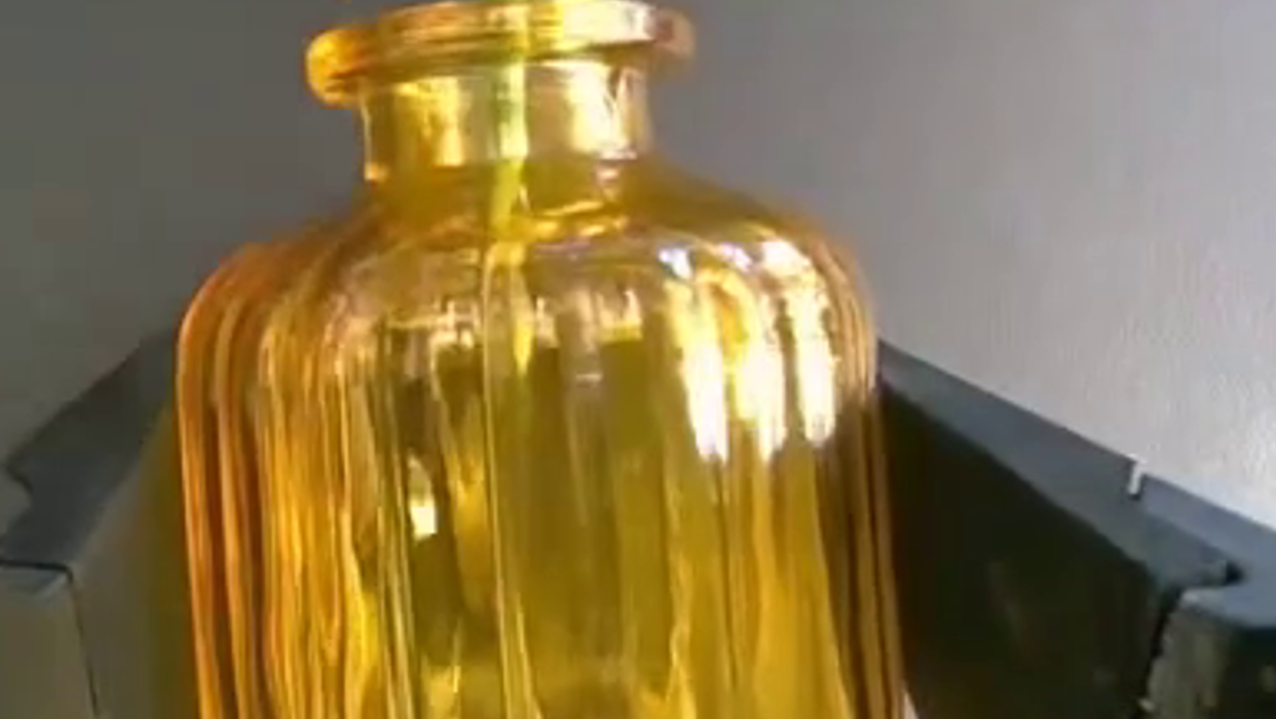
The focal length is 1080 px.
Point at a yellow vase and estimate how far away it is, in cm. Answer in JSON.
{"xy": [525, 432], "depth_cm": 6.8}
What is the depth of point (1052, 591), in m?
0.067
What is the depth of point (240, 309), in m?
0.081
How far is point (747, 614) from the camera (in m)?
0.071
